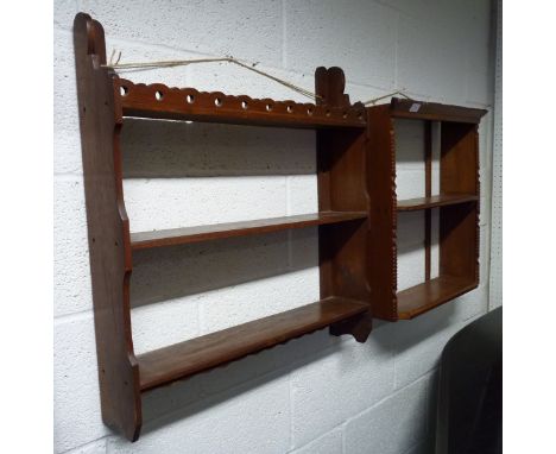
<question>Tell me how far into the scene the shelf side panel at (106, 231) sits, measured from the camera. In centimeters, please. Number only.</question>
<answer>115.9</answer>
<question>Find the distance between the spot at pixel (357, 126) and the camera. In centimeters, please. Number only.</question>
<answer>148.8</answer>
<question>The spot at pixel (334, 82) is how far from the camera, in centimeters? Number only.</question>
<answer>153.3</answer>
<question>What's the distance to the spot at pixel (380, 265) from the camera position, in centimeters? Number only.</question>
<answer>158.4</answer>
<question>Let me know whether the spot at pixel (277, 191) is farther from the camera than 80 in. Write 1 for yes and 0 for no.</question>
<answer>0</answer>
